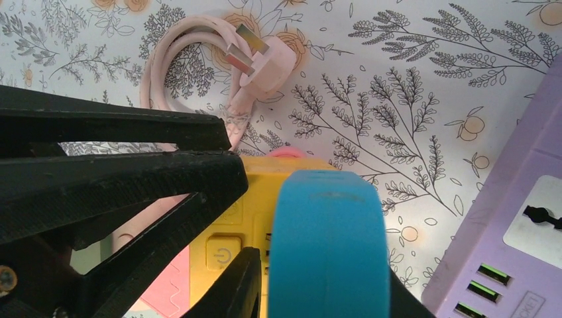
Of the surface at 223,89 and the surface at 391,112, the camera is farther from the surface at 223,89.
The surface at 66,59 has a depth from the camera of 0.27 metres.
Comparing how far the surface at 464,43 and the surface at 250,257 are from the camera, the farther is the surface at 464,43.
The estimated distance from the surface at 223,89 to the surface at 464,43 is 0.15 metres.
